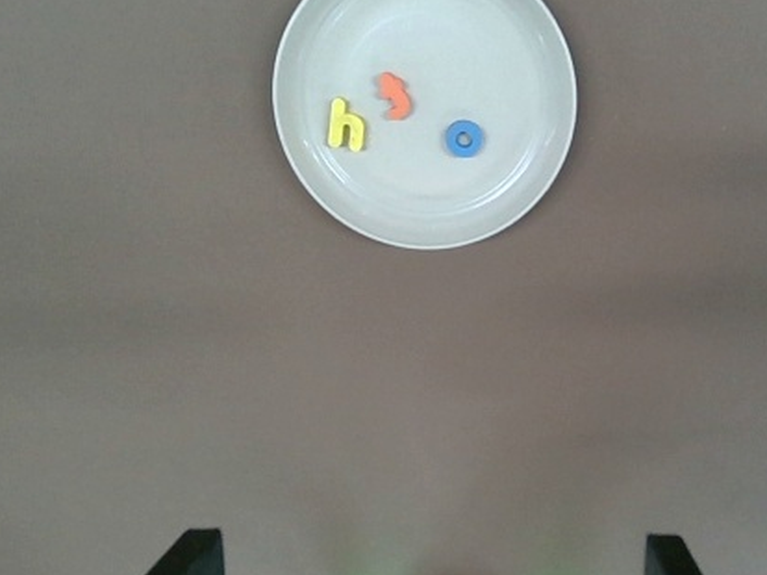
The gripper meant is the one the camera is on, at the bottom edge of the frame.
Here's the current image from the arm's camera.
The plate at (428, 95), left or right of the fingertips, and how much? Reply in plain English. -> About 0.026 m to the left, I think.
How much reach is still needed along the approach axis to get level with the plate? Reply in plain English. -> Roughly 0.342 m ahead of the tips.
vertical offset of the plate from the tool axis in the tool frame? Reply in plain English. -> Just 0.152 m up.
